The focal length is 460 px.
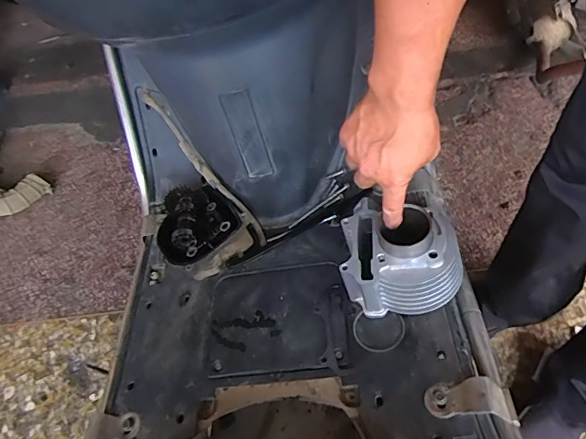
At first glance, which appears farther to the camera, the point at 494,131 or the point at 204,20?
the point at 494,131

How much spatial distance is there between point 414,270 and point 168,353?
31.3cm

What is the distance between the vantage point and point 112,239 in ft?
3.112

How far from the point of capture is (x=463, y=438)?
43.0 centimetres

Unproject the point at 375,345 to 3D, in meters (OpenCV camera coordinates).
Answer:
(0.091, 0.141, 0.510)

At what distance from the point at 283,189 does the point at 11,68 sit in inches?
40.86

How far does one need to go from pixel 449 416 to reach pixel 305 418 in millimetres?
248

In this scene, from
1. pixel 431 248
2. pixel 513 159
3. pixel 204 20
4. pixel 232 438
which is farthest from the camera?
pixel 513 159

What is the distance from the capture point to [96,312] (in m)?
0.867

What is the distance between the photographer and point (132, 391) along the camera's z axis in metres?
0.542

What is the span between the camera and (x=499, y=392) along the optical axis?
45.0 centimetres

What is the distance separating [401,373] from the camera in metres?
0.482

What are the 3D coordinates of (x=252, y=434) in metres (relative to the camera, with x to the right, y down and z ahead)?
(-0.056, 0.296, 0.629)

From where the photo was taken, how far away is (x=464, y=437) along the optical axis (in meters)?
0.429

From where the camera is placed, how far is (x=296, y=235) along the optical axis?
1.984 feet

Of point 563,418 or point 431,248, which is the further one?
point 563,418

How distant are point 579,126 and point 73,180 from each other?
966 mm

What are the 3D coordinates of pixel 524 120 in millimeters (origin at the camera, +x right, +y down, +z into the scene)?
(534, -228, 1054)

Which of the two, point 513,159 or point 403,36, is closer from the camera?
point 403,36

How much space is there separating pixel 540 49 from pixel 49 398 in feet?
4.233

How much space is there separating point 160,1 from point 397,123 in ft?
0.771

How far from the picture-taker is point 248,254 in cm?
60.0

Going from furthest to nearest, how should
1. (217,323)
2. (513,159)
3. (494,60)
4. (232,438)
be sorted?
1. (494,60)
2. (513,159)
3. (232,438)
4. (217,323)
